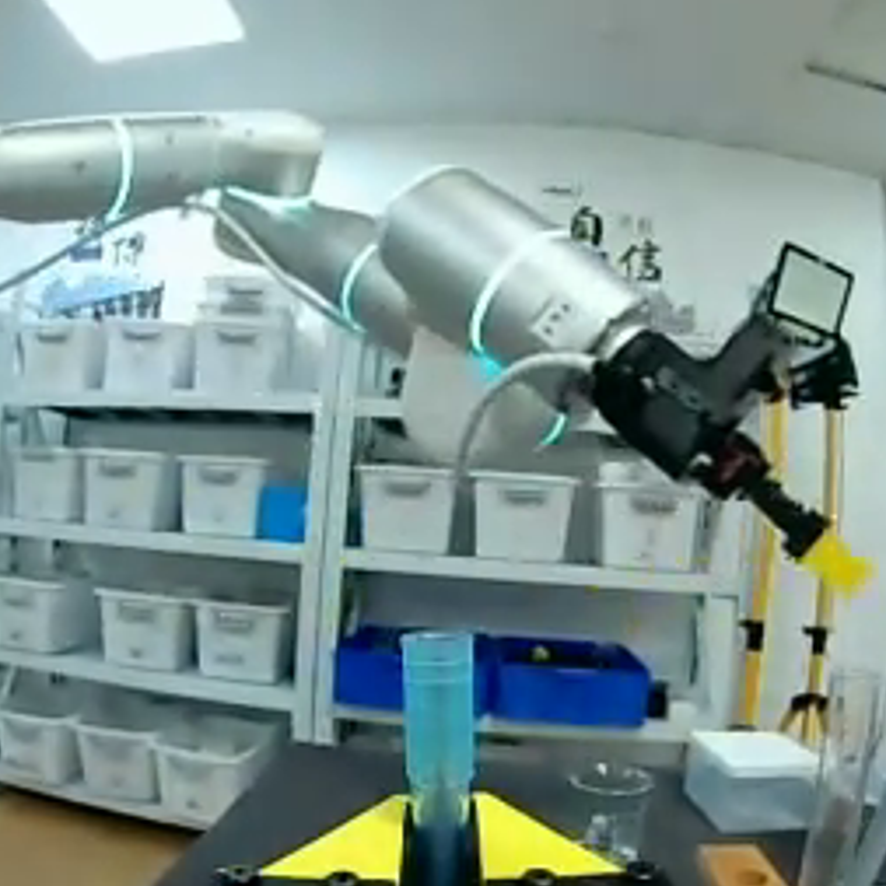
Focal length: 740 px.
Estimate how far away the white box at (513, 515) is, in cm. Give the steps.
Real size ≈ 24.6 cm
Endpoints: (478, 513), (569, 520)
Apparent size = √((569 - 478)² + (520 - 513)²) = 91 px
Depth = focal length × real size / apparent size = 740 × 24.6 / 91 = 200.0 cm
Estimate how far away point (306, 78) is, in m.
2.32
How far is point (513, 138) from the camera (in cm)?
253.7
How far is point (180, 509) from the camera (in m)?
2.21
